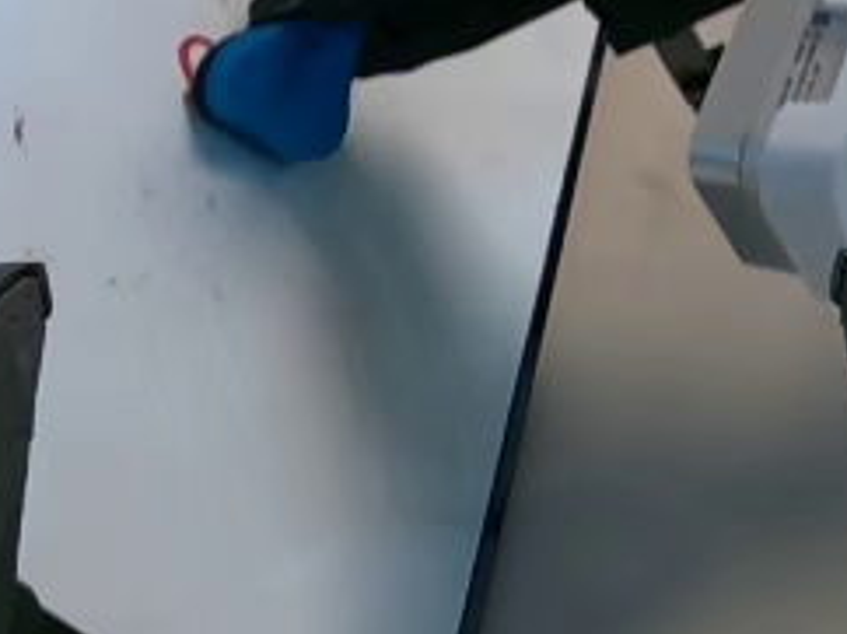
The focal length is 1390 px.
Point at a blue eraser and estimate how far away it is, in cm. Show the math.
Location: (274, 85)
Opposite edges: (278, 22), (278, 159)
Span in pixels = 159 - 22 = 137 px
Actual span ≈ 3.1 cm
Depth = focal length × actual span / span in pixels = 1390 × 3.1 / 137 = 31.5 cm
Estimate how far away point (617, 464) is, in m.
0.34
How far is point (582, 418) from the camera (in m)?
0.35
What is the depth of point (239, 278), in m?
0.30
